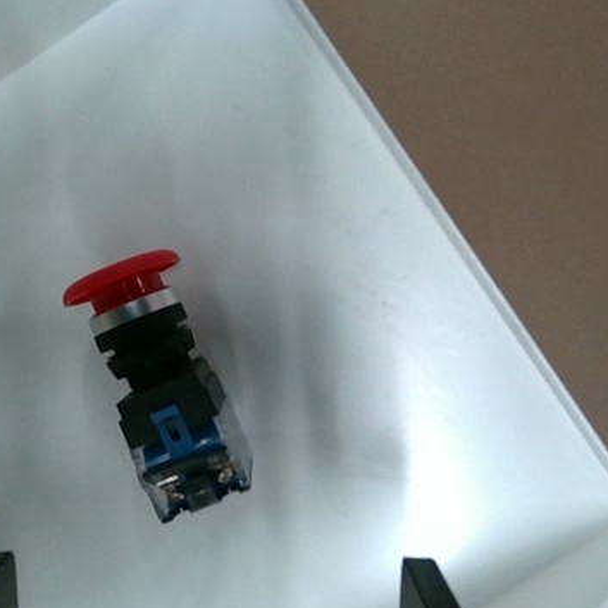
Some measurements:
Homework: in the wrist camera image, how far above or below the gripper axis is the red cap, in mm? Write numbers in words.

up: seventy-one millimetres

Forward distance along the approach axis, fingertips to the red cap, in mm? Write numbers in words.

forty-seven millimetres

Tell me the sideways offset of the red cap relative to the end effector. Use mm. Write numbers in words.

left: twenty-eight millimetres

